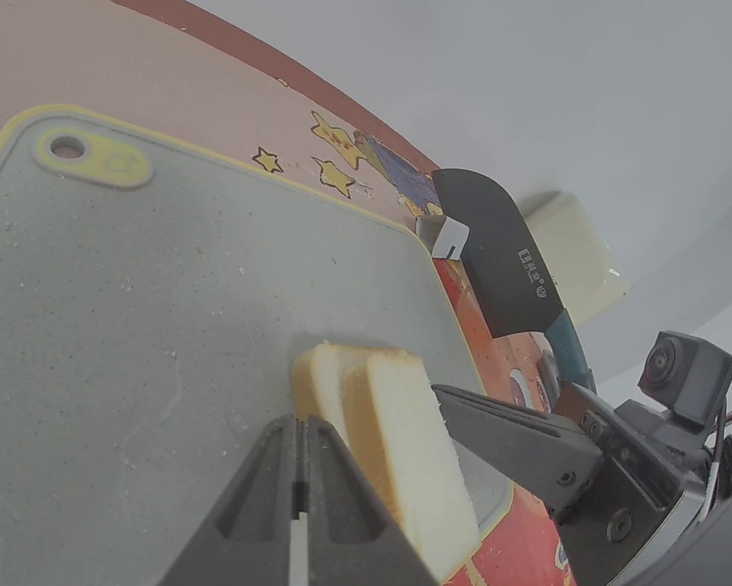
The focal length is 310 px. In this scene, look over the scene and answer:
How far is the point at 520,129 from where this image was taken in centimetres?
47.7

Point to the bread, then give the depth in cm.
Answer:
(402, 450), 8.0 cm

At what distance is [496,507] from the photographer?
156 mm

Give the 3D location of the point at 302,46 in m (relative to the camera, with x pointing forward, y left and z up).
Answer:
(0.301, 0.062, 0.293)

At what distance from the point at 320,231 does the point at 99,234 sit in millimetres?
105

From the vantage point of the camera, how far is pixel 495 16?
31.1cm

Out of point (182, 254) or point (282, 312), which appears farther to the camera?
point (282, 312)

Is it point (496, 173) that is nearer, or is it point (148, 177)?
point (148, 177)

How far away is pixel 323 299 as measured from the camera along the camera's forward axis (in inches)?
5.28

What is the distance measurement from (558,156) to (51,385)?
2.394 feet

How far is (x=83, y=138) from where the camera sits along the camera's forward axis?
0.250 ft

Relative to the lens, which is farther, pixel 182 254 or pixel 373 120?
pixel 373 120

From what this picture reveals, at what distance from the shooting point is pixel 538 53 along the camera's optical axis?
0.364 meters

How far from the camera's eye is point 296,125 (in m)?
0.212

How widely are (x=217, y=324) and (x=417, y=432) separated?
6.9 cm

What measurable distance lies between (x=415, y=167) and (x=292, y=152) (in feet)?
0.806

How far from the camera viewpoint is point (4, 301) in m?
0.044

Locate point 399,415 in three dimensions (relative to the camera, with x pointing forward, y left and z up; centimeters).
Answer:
(8.7, -1.0, -3.4)
